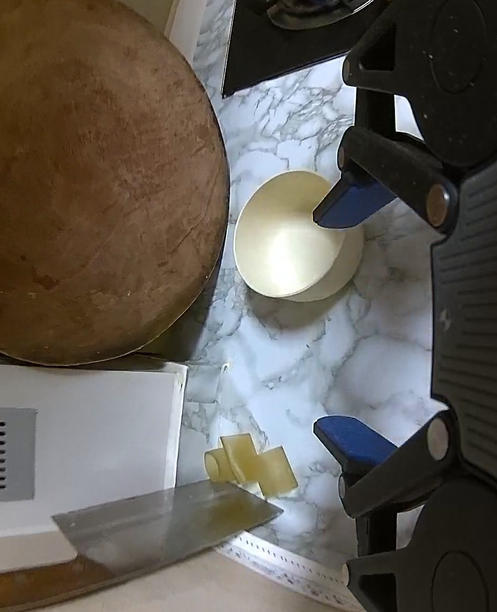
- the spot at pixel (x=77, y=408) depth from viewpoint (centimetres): 31.1
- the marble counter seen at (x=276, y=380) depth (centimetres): 38.7
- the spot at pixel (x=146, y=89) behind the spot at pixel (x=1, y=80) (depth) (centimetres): 12.5
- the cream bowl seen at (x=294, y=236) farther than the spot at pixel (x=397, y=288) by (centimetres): 7.5
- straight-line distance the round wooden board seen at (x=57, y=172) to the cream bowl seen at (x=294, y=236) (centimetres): 23.1
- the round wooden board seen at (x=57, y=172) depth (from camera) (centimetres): 29.0
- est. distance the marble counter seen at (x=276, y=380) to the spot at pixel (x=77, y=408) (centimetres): 18.9
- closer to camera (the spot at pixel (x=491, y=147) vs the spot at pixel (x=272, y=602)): spot at pixel (x=491, y=147)
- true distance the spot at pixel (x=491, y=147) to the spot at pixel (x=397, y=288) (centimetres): 28.6
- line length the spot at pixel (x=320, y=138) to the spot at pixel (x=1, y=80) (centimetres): 31.3
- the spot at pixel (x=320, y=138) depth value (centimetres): 39.1
